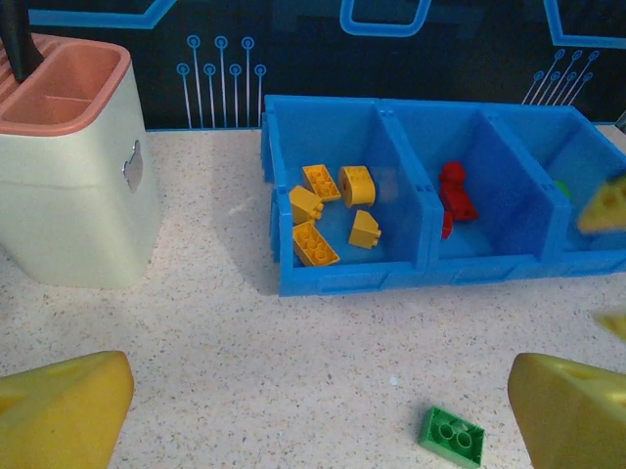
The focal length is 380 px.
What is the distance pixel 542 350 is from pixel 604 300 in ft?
0.443

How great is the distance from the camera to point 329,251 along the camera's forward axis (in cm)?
43.5

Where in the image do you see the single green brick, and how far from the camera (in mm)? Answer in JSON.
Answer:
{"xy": [452, 435], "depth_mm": 325}

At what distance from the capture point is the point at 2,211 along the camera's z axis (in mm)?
298

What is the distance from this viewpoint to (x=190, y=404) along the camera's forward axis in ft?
1.101

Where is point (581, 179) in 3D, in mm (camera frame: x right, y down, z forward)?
(378, -77, 531)

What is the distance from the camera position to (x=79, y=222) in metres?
0.313

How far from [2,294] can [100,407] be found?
0.399 m

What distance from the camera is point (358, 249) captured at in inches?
18.53

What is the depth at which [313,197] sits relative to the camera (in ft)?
1.553

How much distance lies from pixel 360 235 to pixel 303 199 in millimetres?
82

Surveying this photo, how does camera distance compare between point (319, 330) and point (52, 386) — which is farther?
point (319, 330)

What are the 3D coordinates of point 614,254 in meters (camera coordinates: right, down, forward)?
(0.359, 0.025, 0.448)

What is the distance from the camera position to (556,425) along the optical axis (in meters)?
0.076

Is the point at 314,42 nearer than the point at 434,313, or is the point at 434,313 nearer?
the point at 434,313

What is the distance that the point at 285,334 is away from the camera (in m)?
0.389

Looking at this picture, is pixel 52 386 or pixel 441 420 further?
pixel 441 420

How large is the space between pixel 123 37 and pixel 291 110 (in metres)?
0.250
